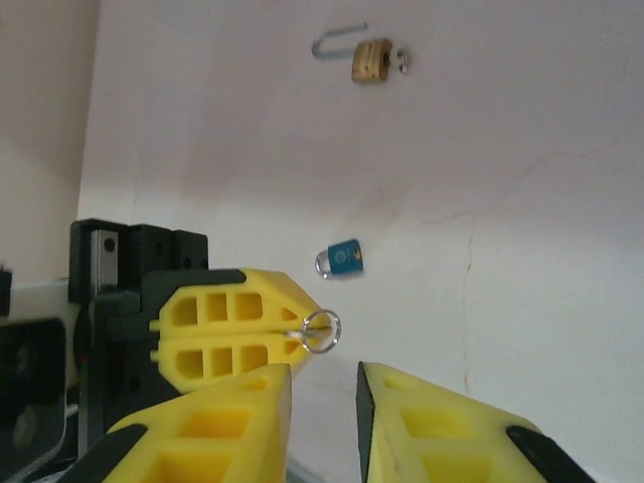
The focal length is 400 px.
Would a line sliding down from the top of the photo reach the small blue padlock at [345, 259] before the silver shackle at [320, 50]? no
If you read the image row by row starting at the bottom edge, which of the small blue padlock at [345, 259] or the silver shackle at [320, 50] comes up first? the small blue padlock
